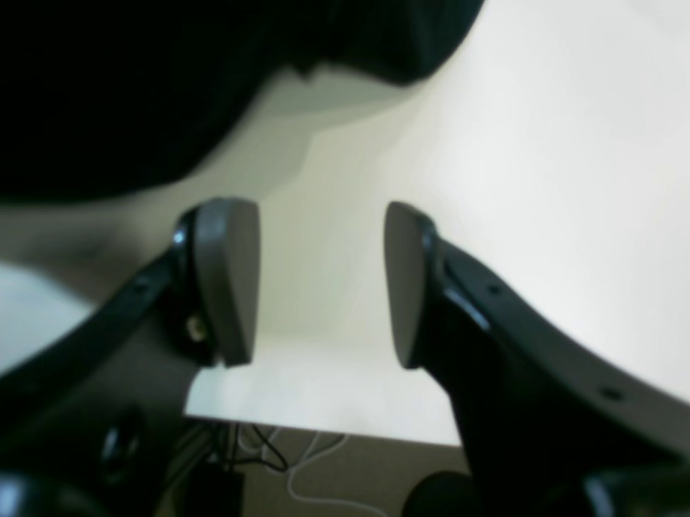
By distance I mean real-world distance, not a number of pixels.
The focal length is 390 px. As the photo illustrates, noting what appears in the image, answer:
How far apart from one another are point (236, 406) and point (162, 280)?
11.5cm

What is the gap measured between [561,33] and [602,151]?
0.247ft

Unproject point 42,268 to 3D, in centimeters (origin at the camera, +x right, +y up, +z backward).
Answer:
(-14.2, -0.5, -17.5)

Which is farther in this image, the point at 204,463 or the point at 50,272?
the point at 204,463

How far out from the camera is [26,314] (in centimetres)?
17.1

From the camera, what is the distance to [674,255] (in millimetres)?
233

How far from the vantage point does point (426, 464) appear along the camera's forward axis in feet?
2.88

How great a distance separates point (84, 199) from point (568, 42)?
28.3 centimetres

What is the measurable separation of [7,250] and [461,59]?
256 mm

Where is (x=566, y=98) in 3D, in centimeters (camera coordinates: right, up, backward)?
(12.8, 9.4, -23.7)

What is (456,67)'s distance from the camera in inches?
8.96

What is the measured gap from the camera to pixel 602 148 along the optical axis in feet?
0.78

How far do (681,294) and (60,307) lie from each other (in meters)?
0.33

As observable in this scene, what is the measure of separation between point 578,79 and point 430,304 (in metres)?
0.22

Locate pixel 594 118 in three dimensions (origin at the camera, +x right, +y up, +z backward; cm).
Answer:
(14.5, 8.2, -23.8)

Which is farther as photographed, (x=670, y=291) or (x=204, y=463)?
(x=204, y=463)

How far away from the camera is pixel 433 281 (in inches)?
3.44

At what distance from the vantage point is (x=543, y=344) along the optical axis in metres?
0.07

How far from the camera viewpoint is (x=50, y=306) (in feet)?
0.57

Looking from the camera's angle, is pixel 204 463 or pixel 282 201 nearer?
pixel 282 201

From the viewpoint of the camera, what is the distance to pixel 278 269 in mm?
194
